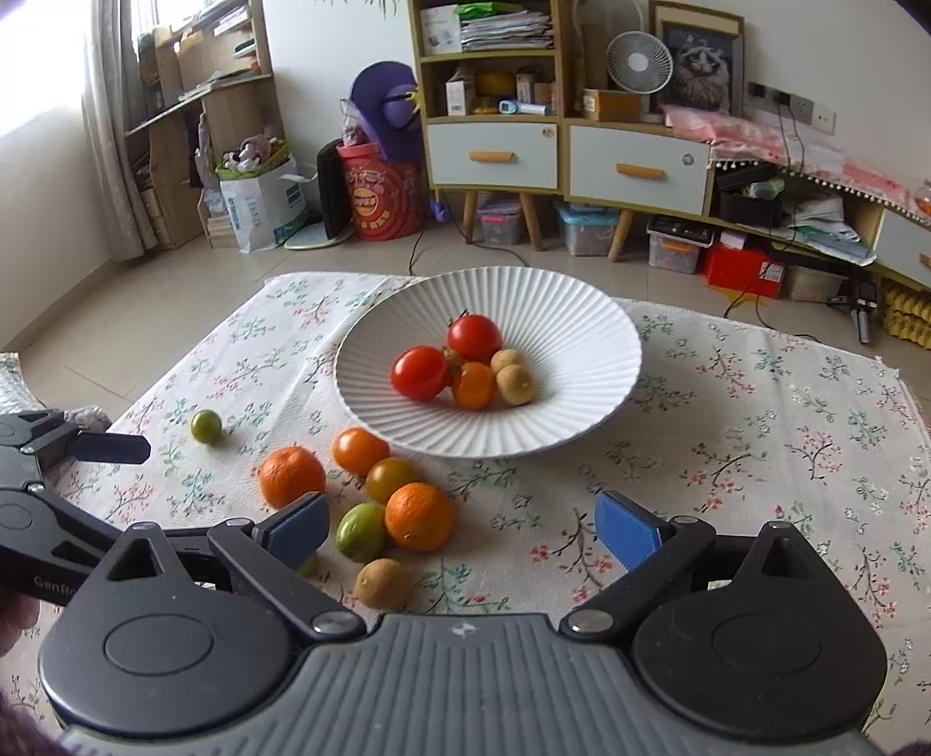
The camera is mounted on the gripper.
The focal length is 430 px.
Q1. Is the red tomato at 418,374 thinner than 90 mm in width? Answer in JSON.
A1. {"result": true}

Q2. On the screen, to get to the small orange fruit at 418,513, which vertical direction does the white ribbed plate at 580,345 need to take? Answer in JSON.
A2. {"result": "down"}

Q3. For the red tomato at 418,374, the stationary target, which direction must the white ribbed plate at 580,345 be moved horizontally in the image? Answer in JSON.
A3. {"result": "left"}

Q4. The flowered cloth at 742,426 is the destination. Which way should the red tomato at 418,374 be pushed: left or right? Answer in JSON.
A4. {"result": "right"}

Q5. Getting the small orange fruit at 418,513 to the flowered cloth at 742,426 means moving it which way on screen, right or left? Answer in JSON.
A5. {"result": "right"}

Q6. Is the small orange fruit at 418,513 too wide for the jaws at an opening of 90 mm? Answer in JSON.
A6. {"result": false}

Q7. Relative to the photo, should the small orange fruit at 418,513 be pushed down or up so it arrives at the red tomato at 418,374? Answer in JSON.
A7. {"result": "up"}

